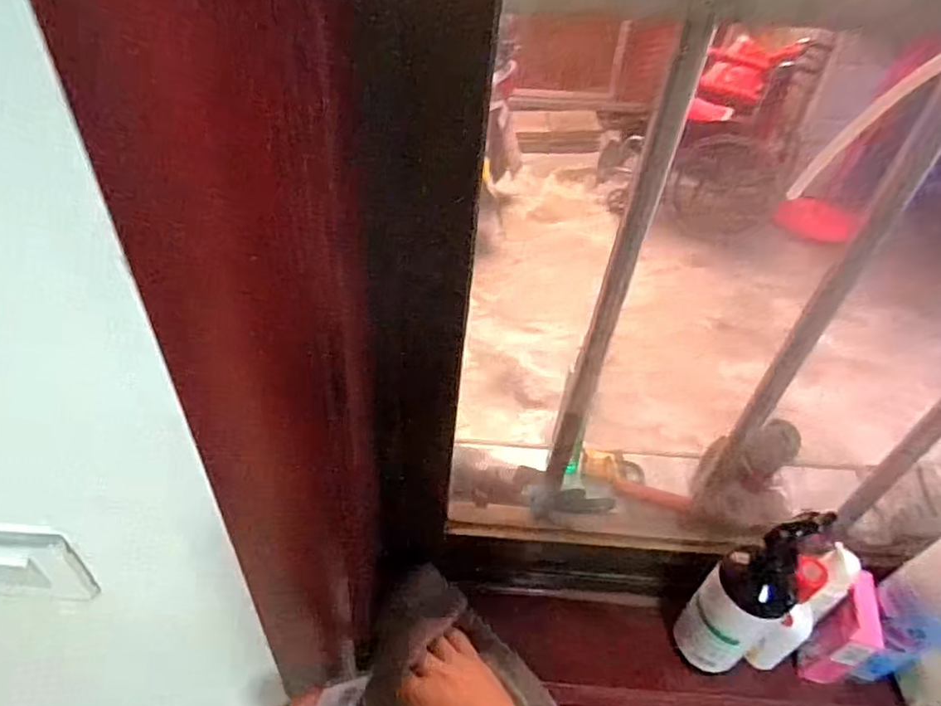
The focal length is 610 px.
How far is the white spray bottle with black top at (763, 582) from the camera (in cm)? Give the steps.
Endpoints: (685, 661), (834, 512)
Real span ≈ 16.2 cm
Span in pixels = sqrt((834 - 685)^2 + (661 - 512)^2) = 211 px
Distance = focal length * real span / span in pixels = 610 * 16.2 / 211 = 46.8 cm
